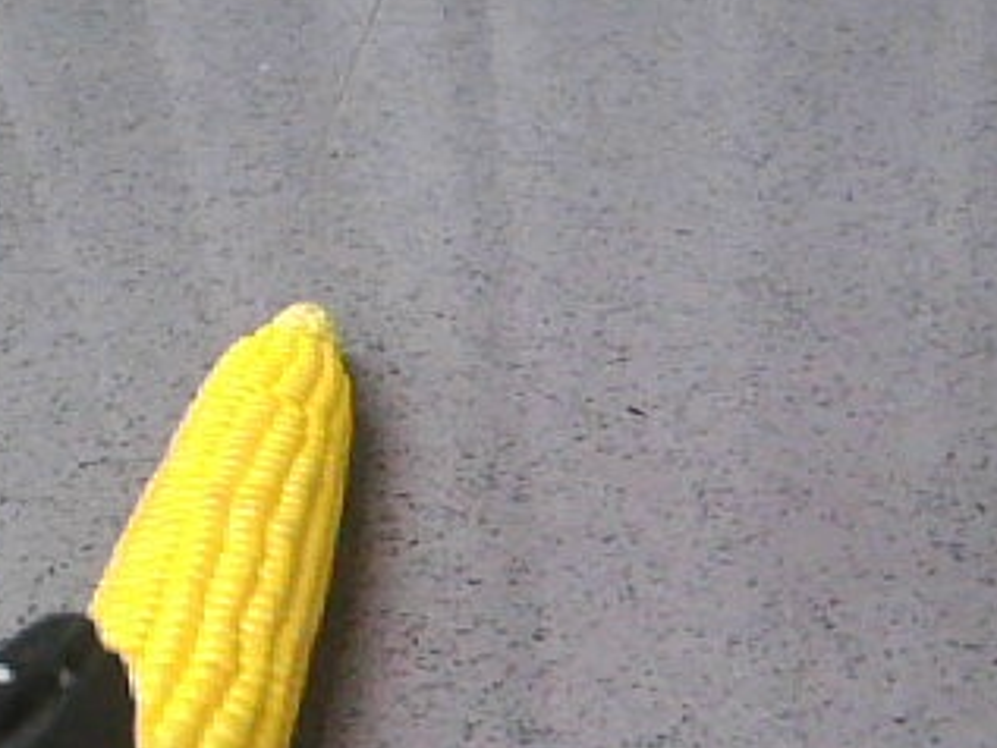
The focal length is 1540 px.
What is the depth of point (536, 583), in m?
0.393
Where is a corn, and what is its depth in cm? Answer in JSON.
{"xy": [237, 586], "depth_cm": 33.2}
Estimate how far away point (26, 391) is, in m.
0.465
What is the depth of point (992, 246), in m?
0.510
